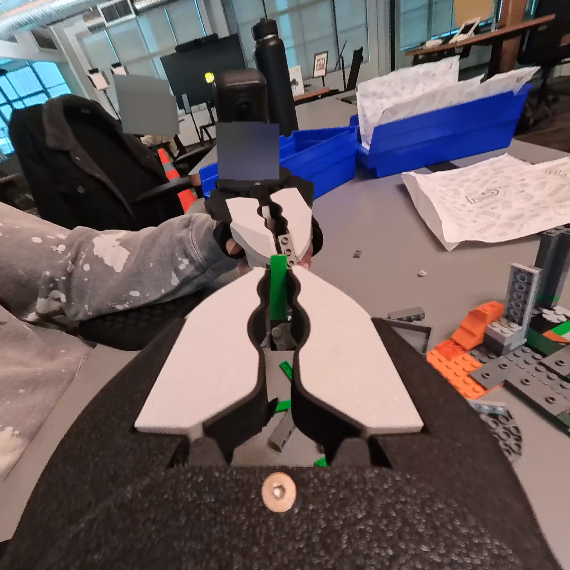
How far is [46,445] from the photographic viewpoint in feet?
0.85

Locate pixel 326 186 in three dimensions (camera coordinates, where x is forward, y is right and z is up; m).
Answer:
(0.612, 0.085, 0.207)

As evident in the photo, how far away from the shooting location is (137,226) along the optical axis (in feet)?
3.26

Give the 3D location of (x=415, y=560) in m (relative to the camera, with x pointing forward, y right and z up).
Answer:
(0.042, 0.019, -0.040)

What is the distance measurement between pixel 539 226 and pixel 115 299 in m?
0.51

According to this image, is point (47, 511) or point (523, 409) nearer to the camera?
point (47, 511)

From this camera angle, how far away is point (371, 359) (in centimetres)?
8.0

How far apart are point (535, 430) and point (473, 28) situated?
3506 mm

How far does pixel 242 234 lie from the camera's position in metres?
0.21

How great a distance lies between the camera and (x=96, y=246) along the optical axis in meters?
0.37

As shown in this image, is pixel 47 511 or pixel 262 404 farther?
pixel 262 404

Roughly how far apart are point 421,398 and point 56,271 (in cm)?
43.5

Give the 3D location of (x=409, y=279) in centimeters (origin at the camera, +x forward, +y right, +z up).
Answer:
(33.5, 14.3, 0.7)

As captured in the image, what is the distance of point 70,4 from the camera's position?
431.4cm

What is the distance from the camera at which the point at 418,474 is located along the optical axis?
5.5 centimetres

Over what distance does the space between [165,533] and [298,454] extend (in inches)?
7.24

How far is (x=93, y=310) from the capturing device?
0.37m

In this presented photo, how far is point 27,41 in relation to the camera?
195.07 inches

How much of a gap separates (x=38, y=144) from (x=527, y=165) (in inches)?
45.96

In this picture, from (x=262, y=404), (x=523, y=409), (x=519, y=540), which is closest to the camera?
(x=519, y=540)

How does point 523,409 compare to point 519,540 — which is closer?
point 519,540

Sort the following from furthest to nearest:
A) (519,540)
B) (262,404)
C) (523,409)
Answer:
(523,409)
(262,404)
(519,540)

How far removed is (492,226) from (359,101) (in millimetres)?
468
